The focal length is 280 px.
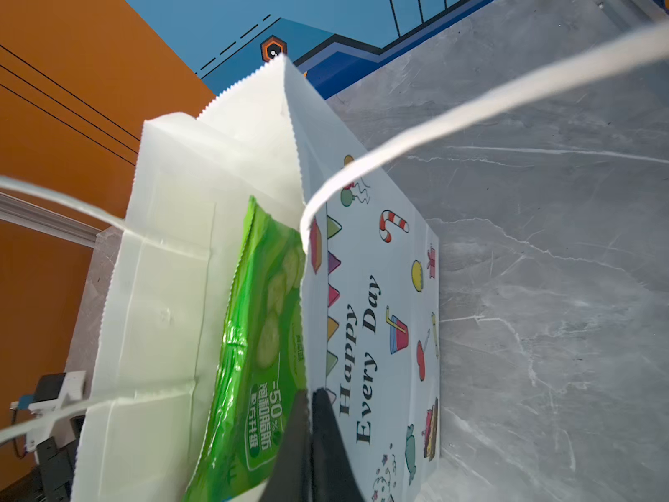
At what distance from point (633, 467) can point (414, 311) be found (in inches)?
8.23

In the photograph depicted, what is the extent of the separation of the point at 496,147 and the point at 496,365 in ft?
0.78

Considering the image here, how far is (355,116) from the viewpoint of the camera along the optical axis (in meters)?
0.48

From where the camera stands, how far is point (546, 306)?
0.29 meters

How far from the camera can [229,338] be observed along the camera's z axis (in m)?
0.18

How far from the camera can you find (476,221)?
34.6cm

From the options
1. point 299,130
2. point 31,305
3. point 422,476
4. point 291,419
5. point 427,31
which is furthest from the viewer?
point 31,305

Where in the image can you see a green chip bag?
(262, 347)

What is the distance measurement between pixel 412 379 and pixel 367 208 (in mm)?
117

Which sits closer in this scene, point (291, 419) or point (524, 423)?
point (291, 419)

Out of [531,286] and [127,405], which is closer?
[127,405]

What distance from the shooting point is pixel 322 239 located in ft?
0.38

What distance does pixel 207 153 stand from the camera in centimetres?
16.7

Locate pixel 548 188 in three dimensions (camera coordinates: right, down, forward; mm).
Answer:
(231, -65, 326)

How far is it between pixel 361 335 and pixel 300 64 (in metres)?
0.48

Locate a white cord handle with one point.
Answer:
(483,99)

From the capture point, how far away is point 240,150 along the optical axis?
16.0cm

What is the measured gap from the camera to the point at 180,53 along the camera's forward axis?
42.8 cm

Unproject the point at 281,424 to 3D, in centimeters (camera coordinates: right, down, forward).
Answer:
(-3.6, 10.8, 18.9)
